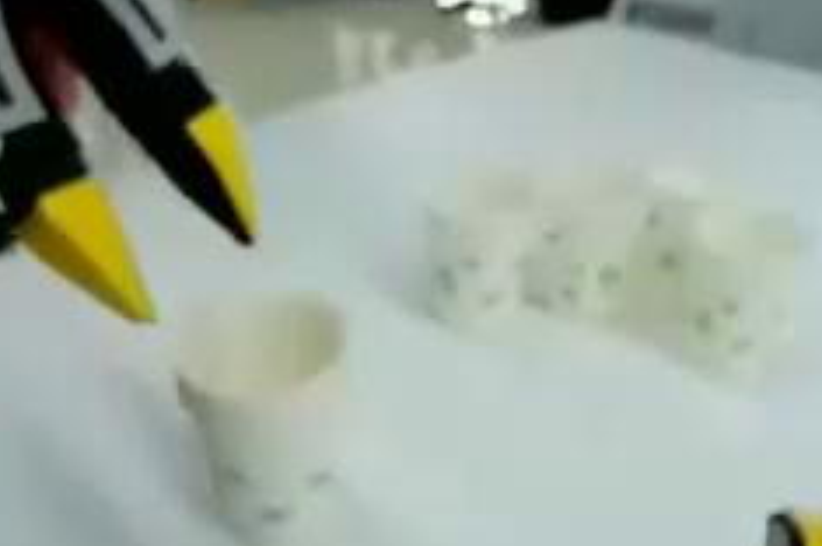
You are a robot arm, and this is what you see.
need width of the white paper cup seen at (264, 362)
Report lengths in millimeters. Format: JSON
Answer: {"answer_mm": 57}
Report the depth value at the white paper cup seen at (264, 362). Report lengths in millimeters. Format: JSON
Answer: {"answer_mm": 304}
